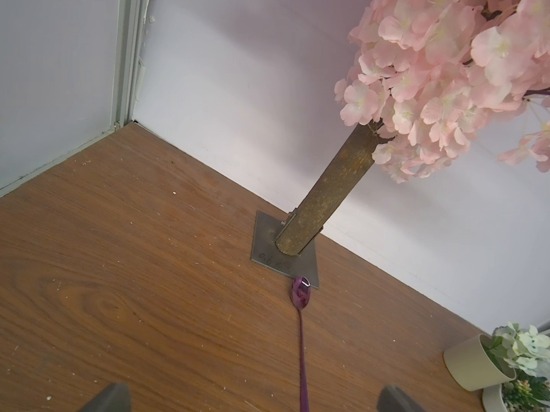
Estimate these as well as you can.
Question: Please report the distance between the fingertips and the spoon at x=300, y=287.
1) 1405 mm 2) 384 mm 3) 734 mm
Answer: 2

